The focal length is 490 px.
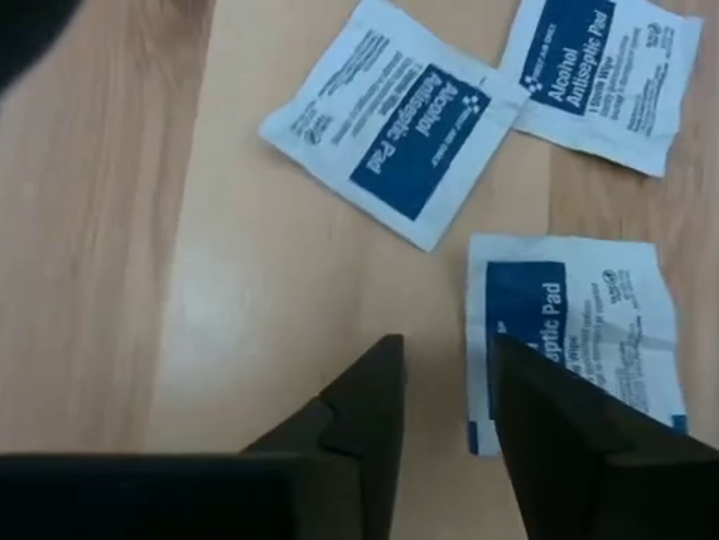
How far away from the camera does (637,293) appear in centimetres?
11.2

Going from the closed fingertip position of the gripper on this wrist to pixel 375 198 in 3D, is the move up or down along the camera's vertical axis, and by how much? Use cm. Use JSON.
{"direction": "up", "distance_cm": 3.7}

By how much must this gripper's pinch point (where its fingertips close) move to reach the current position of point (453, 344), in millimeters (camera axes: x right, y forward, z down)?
(1, 3, -3)

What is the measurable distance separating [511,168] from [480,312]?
37 millimetres

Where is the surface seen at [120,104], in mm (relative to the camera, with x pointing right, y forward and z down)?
(-56, 119, -39)

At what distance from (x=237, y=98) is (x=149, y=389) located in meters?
0.07

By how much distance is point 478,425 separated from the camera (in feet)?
0.35

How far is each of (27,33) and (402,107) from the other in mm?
90

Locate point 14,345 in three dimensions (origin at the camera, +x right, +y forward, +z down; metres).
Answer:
(-0.074, 0.111, 0.016)

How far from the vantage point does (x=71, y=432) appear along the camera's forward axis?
0.11m

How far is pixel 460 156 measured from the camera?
117 millimetres

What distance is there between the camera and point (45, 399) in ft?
0.36

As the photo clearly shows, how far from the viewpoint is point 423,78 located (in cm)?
12.0

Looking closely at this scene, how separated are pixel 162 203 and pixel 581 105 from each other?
0.10 m

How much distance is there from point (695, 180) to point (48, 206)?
15.7 centimetres

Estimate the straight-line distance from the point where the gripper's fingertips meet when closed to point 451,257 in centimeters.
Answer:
2.4

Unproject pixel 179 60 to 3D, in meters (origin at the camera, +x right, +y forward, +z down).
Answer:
(-0.043, 0.121, -0.050)

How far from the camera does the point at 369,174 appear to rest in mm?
116

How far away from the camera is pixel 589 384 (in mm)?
76

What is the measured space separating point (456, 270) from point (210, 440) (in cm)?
6.6

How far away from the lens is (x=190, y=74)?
12.1 cm

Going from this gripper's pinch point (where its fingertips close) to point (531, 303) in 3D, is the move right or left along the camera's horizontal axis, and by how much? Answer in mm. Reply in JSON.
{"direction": "right", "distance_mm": 20}
